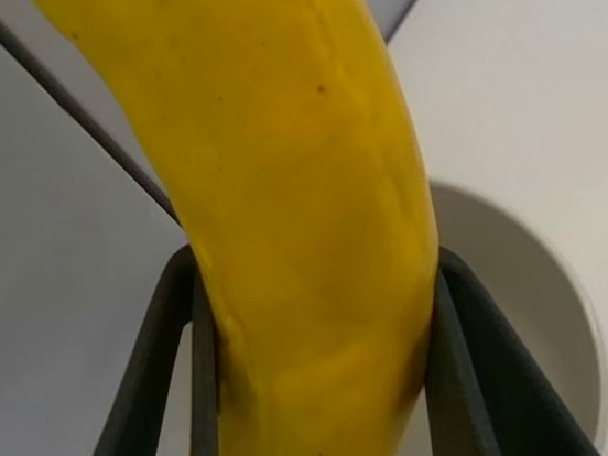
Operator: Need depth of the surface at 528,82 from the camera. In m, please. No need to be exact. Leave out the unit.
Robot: 0.29
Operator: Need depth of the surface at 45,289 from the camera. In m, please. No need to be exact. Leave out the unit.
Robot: 0.21
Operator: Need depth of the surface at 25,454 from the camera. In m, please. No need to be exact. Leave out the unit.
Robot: 0.23
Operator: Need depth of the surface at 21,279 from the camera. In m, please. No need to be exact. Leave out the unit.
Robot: 0.20
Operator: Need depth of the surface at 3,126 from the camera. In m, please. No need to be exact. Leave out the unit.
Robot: 0.18
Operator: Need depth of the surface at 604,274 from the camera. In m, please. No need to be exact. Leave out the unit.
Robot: 0.25
